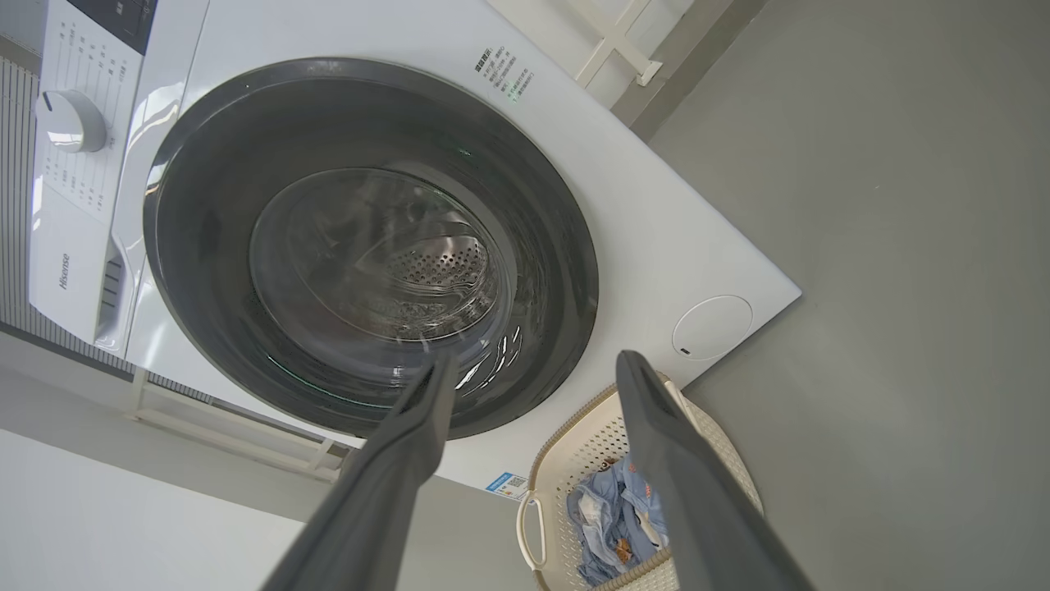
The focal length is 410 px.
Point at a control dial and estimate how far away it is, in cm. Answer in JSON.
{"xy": [69, 119], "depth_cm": 33.2}
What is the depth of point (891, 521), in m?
0.365
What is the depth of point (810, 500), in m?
0.429
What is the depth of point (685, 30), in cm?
112.4
